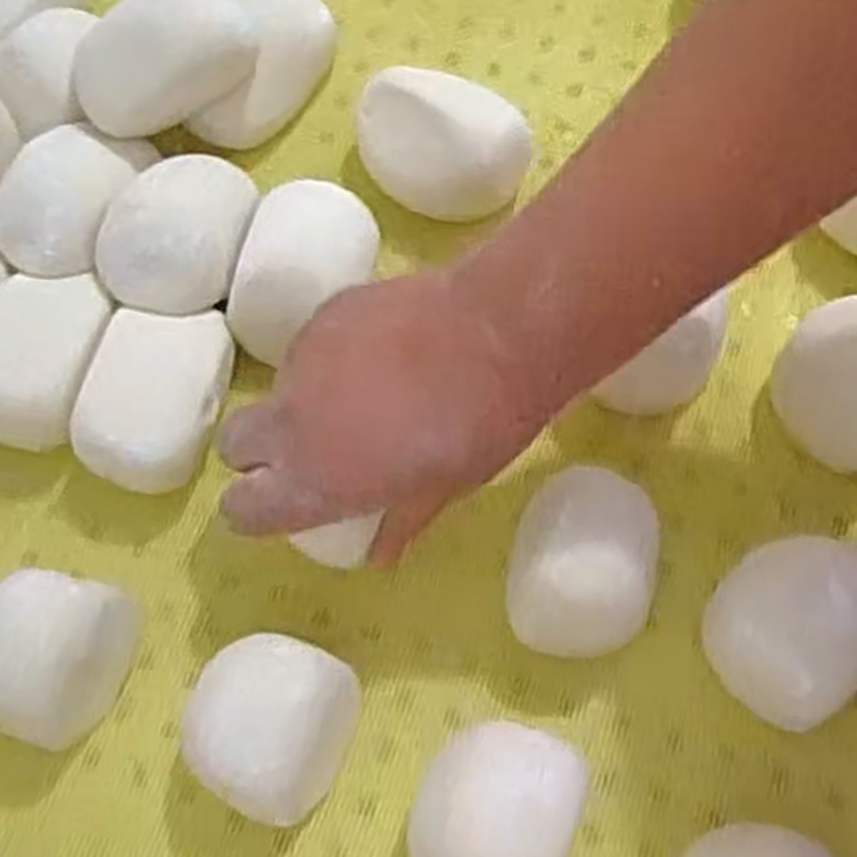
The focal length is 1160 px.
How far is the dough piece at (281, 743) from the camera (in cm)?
40.9
